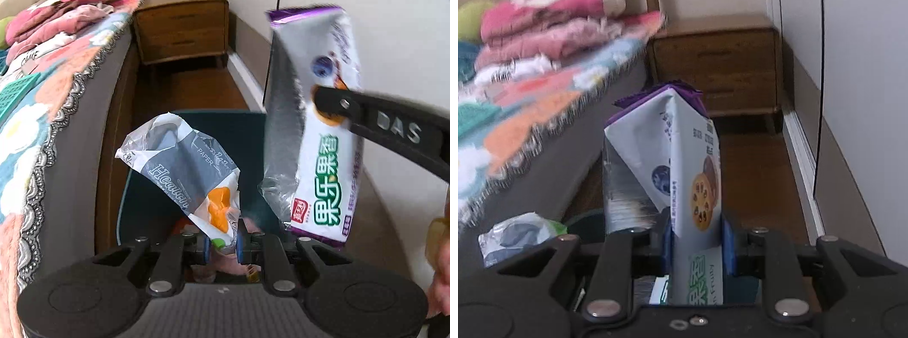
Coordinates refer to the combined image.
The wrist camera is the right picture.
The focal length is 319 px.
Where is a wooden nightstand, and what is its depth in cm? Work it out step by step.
Pixel: (719, 69)
Endpoints: (652, 69), (781, 63)
Apparent span = sqrt((781 - 652)^2 + (69 - 63)^2) = 129 px
True span ≈ 48.7 cm
Distance from the camera = focal length * true span / apparent span = 319 * 48.7 / 129 = 120.4 cm
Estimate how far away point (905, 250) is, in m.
0.29
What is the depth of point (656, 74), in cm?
118.9
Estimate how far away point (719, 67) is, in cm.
115.7
